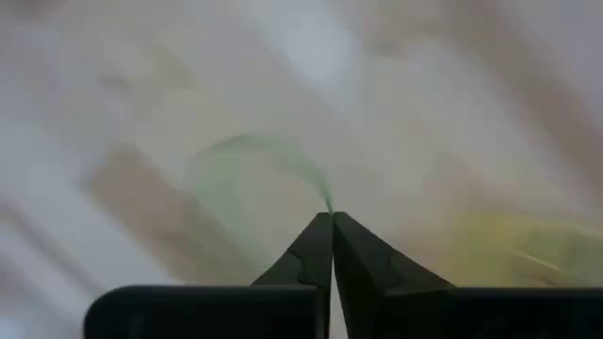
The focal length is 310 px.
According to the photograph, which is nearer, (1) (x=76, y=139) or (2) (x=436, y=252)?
(1) (x=76, y=139)

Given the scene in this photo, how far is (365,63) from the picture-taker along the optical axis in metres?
0.169

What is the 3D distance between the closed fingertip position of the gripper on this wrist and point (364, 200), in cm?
7.2

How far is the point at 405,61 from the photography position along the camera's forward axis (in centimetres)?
17.0

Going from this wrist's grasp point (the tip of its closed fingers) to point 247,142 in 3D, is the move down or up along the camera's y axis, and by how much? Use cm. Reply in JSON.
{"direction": "up", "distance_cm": 3.4}

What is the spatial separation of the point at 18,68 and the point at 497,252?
28.6cm

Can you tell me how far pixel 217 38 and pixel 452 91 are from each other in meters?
0.134

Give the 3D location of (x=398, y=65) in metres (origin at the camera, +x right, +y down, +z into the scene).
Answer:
(0.053, -0.059, 0.170)

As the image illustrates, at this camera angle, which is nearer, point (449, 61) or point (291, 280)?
point (291, 280)

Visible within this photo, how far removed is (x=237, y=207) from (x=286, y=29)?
101mm

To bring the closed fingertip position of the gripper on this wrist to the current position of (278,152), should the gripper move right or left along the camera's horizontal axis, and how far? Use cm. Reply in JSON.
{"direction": "left", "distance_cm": 2.4}

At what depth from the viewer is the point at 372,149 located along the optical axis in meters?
0.174

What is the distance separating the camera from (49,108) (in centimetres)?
16.0

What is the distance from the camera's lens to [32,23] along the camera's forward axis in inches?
6.10

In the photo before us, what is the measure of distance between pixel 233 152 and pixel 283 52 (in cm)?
6.0

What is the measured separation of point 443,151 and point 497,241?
66mm

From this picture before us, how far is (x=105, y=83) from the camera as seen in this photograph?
16.0cm

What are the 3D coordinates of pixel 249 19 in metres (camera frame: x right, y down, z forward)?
(-0.028, -0.081, 0.162)

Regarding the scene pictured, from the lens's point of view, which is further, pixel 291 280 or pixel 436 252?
pixel 436 252

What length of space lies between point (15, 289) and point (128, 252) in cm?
6.4

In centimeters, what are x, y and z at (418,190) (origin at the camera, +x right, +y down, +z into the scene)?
(6.8, 1.1, 17.8)

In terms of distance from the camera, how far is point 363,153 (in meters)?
0.174

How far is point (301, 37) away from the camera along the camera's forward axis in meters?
0.165

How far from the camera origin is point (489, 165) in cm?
18.0

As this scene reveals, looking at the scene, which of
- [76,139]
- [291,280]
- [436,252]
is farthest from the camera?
[436,252]

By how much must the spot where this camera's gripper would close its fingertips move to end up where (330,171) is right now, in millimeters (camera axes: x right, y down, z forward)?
(5, -18, 65)

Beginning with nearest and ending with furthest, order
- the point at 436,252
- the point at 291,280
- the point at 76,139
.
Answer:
the point at 291,280 → the point at 76,139 → the point at 436,252
